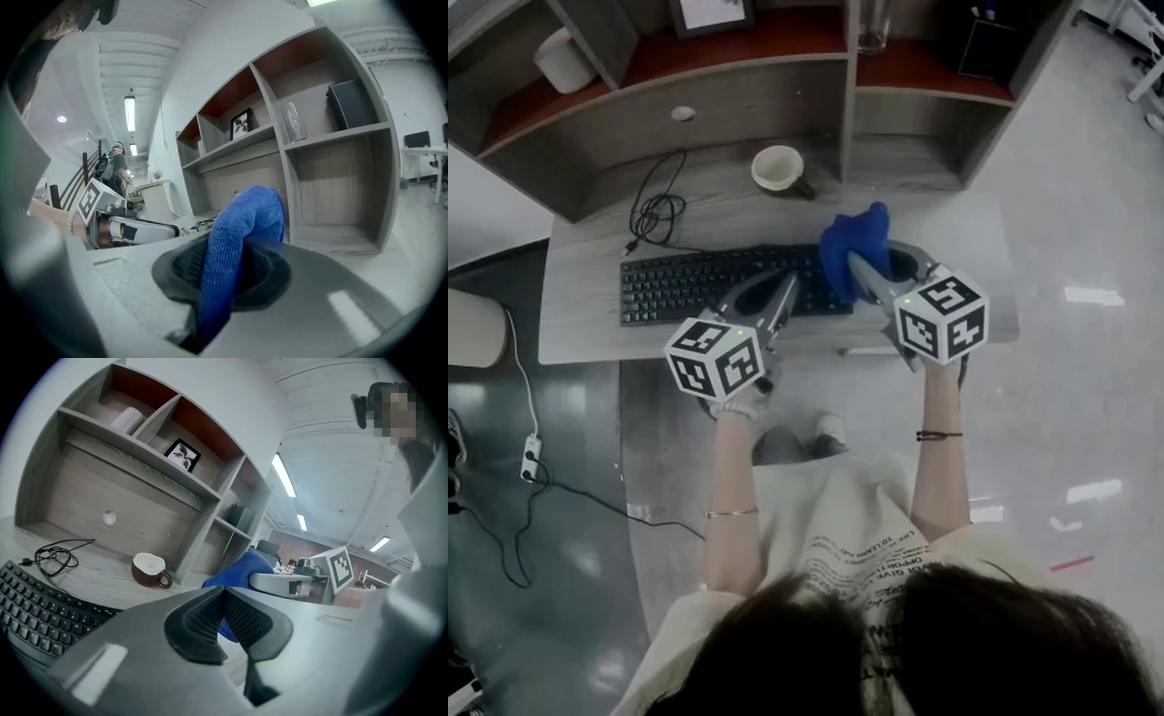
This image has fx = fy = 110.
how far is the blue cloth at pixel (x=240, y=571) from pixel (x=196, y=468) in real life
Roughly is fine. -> Estimated: 423 millimetres.
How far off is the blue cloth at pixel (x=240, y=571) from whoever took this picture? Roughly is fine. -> The blue cloth at pixel (x=240, y=571) sits about 173 millimetres away.
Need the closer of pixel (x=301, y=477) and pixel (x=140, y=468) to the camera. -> Pixel (x=140, y=468) is the nearer one.
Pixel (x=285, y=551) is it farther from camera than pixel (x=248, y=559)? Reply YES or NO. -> YES
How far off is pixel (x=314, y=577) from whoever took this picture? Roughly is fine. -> Looks like 132 millimetres.
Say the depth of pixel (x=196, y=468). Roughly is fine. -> 386 millimetres or so.
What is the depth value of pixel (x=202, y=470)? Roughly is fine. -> Roughly 400 millimetres from the viewpoint.
